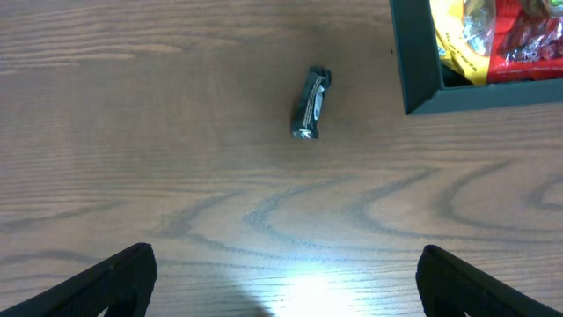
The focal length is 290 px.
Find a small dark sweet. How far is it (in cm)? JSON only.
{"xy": [318, 84], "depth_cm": 31.5}
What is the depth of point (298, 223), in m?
0.319
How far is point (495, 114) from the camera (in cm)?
32.0
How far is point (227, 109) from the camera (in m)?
0.341
